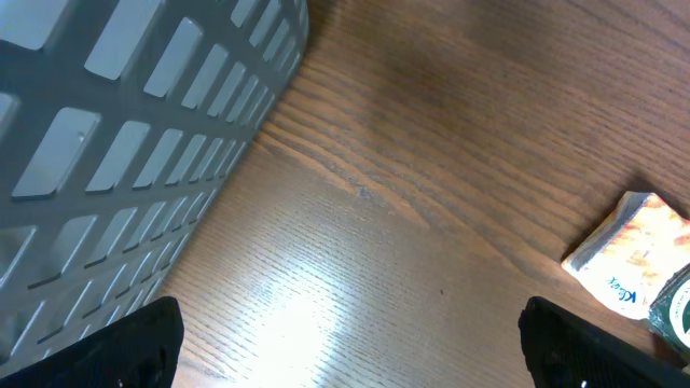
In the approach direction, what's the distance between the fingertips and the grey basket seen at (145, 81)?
37 millimetres
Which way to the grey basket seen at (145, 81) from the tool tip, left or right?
Left
